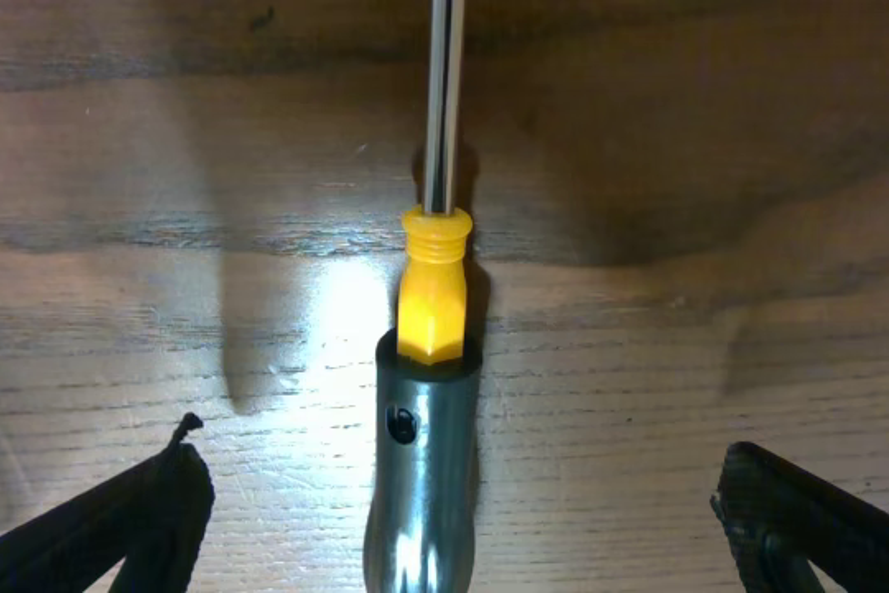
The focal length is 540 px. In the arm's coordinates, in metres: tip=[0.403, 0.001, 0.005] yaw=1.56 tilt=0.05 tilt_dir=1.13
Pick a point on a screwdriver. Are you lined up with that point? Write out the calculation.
Screwdriver: pixel (428, 445)
Spot straight below the gripper: (458, 490)
Gap right in the picture ≈ -0.005 m
Gap up in the picture ≈ 0.012 m
Picture right, in the arm's axes = (cos(yaw), sin(yaw)) = (cos(1.56), sin(1.56)) = (0.011, 1.000)
Picture up, in the arm's axes = (-sin(yaw), cos(yaw)) = (-1.000, 0.011)
Move = gap right × picture right + gap up × picture up = -0.005 × (0.011, 1.000) + 0.012 × (-1.000, 0.011) = (-0.012, -0.005) m
Goal = tip + move = (0.403, 0.001) + (-0.012, -0.005) = (0.391, -0.004) m
Distance to move = √((-0.012)² + (-0.005)²) = 0.013 m
Lined up (within 0.02 m)? 0.013 < 0.02, so yes
